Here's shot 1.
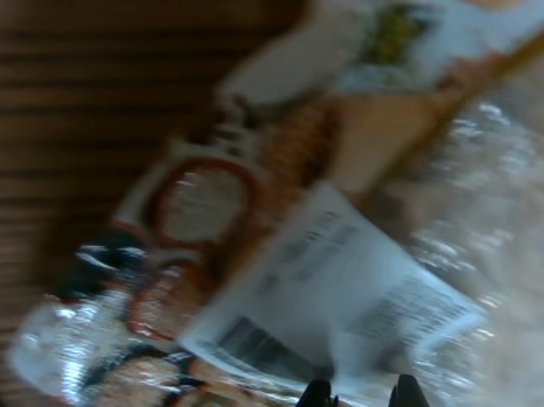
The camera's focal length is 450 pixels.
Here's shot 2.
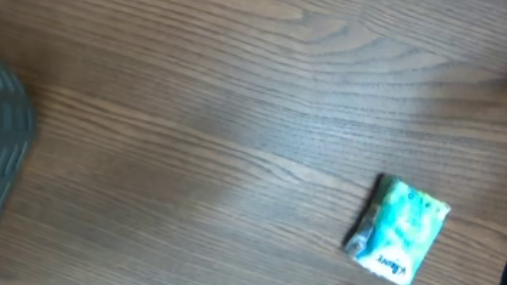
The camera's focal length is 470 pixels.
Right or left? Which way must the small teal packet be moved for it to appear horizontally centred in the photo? Left
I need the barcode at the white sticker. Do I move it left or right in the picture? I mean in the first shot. Right
